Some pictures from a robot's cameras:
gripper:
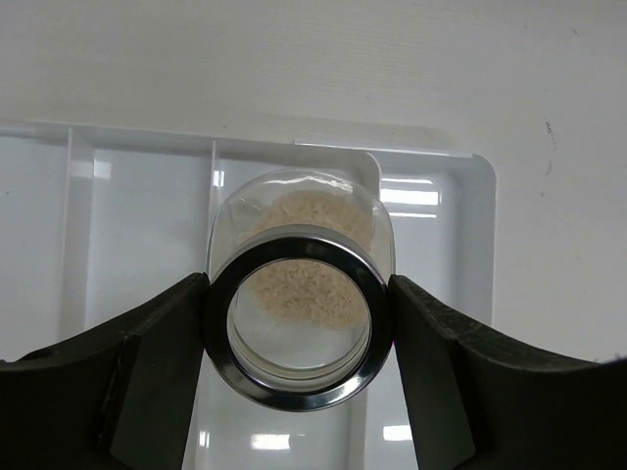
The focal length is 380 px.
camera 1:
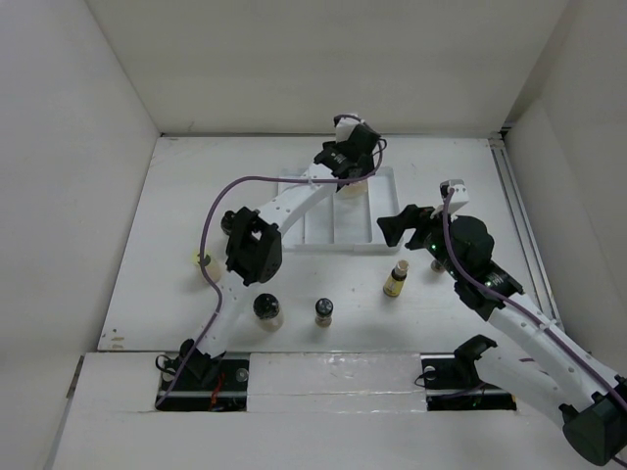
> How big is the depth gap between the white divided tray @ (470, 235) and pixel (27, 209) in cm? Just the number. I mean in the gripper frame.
4.3
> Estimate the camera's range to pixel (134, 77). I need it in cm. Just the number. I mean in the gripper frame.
24.9
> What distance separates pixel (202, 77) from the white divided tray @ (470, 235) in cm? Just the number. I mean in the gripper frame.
21.8
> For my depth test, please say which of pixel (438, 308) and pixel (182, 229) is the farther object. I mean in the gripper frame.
pixel (182, 229)
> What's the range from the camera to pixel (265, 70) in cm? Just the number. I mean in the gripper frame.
26.3
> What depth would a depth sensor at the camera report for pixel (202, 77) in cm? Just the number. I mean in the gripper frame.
25.6
